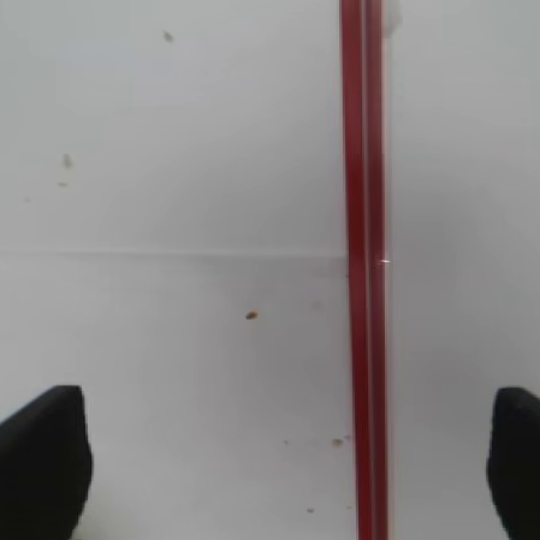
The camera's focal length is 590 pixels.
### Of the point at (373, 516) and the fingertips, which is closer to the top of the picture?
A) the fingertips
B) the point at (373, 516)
A)

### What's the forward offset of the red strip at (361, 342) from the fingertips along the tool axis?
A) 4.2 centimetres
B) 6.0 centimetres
B)

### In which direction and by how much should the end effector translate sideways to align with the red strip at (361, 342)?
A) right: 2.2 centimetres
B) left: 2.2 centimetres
A)

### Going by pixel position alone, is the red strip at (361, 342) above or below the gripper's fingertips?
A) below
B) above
B)

